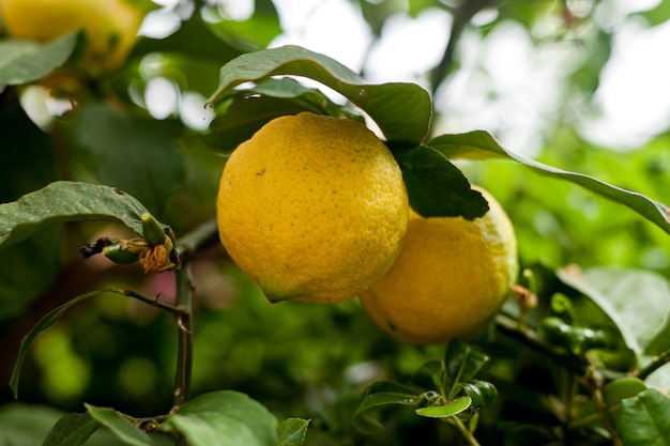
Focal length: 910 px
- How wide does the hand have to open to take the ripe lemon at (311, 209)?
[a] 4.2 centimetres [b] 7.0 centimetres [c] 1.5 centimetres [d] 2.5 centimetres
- b
